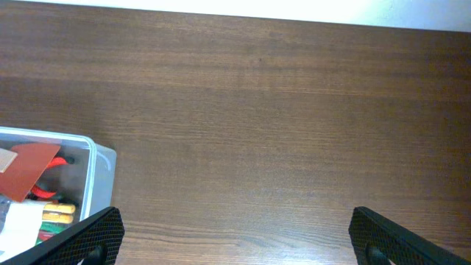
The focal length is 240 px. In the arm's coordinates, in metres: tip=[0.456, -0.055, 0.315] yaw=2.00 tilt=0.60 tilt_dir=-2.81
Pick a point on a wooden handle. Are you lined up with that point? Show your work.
Wooden handle: pixel (61, 218)
Where the gripper would land if lowered vertically: (221, 183)
Error right in the image: about -0.245 m
Error up in the image: about -0.053 m
Image right, in the arm's axes = (cos(yaw), sin(yaw)) = (cos(2.00), sin(2.00)) = (-0.416, 0.909)
Image up, in the arm's axes = (-sin(yaw), cos(yaw)) = (-0.909, -0.416)
Move = error right * image right + error up * image up = -0.245 * (-0.416, 0.909) + (-0.053) * (-0.909, -0.416) = (0.150, -0.201) m
Goal = tip + move = (0.456, -0.055) + (0.150, -0.201) = (0.606, -0.256) m
Length of the move = sqrt(0.150^2 + (-0.201)^2) = 0.251 m
Lined up (within 0.02 m)? 0.251 >= 0.02, so no
